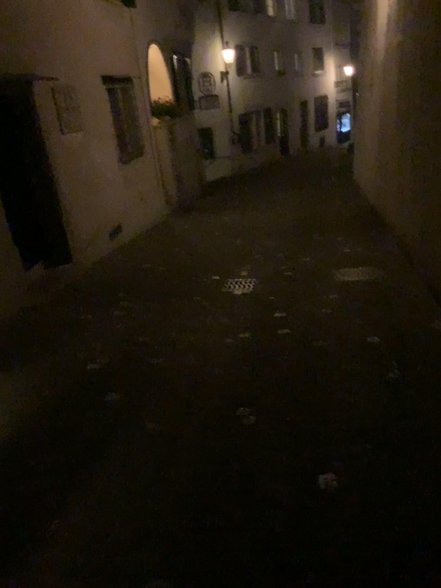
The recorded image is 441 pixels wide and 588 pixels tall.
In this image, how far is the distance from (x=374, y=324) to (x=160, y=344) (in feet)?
5.52

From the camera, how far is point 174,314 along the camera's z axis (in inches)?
178

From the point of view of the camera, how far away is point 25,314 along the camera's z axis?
4.84 m

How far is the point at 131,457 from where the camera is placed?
248 cm

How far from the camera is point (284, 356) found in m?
3.45

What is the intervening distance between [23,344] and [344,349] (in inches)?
101

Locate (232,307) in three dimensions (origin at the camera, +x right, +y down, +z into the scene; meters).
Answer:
(0.12, 0.19, 4.55)

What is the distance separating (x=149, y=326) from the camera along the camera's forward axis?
4.28 meters

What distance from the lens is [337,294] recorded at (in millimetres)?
4477

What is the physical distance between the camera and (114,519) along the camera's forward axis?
2.06 meters

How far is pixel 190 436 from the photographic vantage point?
2.61 m

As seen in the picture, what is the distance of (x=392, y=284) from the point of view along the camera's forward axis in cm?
448

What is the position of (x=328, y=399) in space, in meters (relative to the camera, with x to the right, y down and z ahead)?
(0.62, 0.64, 2.77)

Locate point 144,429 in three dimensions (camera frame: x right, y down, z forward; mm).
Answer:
(-417, 793, 2717)
